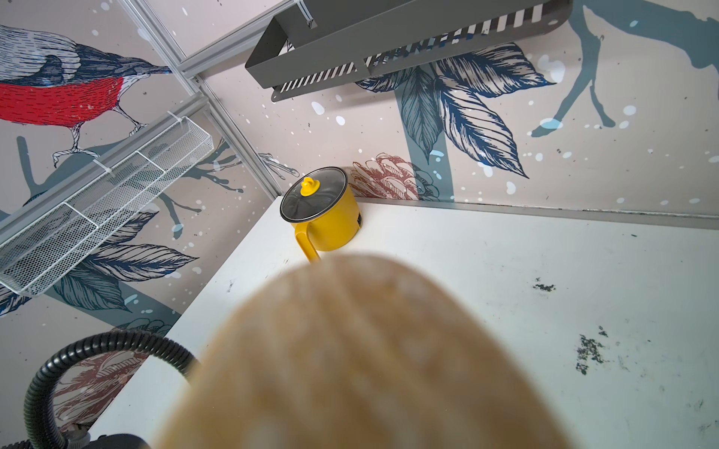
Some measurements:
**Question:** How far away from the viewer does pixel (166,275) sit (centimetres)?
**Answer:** 70.5cm.

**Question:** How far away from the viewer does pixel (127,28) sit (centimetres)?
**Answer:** 58.5cm.

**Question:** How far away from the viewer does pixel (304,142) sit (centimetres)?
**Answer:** 70.6cm.

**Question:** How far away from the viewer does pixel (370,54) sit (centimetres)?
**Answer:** 29.2cm.

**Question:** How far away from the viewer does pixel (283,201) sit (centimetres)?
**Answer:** 60.5cm.

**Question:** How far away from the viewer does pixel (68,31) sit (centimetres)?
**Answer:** 51.8cm.

